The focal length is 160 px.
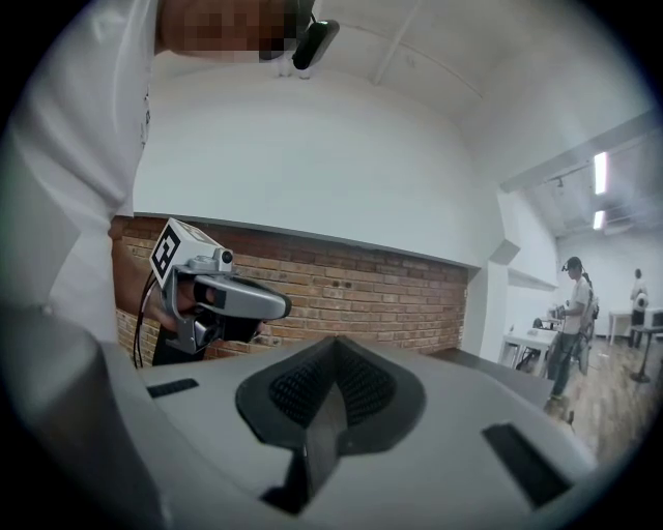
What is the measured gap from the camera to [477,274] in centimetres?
100.2

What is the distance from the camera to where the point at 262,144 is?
711 mm

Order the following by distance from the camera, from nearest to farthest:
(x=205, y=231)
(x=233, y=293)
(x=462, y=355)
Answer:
(x=233, y=293) → (x=205, y=231) → (x=462, y=355)

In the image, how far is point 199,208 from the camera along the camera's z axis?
609 millimetres

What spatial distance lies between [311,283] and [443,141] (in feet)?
5.712

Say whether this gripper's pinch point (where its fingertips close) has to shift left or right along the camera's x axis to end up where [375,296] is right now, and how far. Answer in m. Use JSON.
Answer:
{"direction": "right", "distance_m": 0.254}

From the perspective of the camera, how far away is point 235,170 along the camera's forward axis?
66.6cm

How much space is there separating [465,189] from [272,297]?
63.93 inches

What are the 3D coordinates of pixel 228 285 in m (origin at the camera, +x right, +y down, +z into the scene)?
(-0.109, 0.024, 0.143)

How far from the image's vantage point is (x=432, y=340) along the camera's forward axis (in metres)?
0.954

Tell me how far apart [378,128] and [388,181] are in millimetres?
482

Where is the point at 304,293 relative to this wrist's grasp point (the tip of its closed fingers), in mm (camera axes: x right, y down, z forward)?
(-155, 118, 716)

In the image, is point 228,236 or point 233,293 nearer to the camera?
point 233,293

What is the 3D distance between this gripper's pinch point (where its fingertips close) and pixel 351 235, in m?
0.686

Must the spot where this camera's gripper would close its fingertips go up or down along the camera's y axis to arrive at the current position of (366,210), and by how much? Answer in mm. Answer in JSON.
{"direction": "up", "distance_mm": 324}

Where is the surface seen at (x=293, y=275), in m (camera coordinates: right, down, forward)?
(-0.217, 0.076, 0.821)

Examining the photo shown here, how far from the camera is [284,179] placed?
2.355 feet

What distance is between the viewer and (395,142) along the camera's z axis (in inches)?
36.02

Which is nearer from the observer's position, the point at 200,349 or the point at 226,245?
the point at 200,349

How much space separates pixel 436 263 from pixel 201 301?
126.0 centimetres

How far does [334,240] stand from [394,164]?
66.3cm

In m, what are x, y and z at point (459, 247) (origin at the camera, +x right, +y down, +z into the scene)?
(0.884, -0.098, 0.925)

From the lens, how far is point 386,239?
80.1cm

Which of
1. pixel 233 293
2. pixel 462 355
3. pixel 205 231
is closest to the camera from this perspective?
pixel 233 293

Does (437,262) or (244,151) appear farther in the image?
(437,262)

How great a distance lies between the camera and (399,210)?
840mm

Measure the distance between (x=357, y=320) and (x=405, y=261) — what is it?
48.6 centimetres
